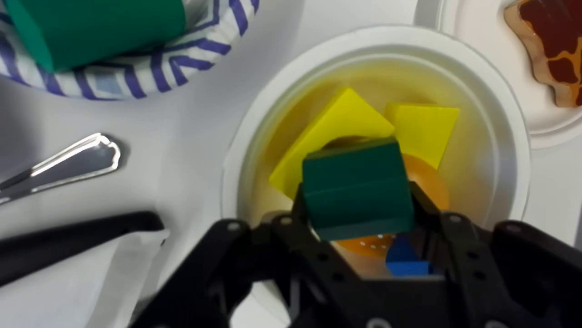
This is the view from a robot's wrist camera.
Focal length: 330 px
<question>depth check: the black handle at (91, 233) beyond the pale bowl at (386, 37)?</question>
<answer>Yes</answer>
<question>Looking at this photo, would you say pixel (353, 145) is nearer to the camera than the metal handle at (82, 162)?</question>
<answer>Yes</answer>
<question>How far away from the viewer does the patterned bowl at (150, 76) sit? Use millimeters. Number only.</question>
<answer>148</answer>
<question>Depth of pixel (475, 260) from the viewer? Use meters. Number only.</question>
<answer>0.095</answer>
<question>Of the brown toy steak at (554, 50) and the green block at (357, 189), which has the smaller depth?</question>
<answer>green block</answer>
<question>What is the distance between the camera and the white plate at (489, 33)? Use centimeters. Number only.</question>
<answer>21.4</answer>
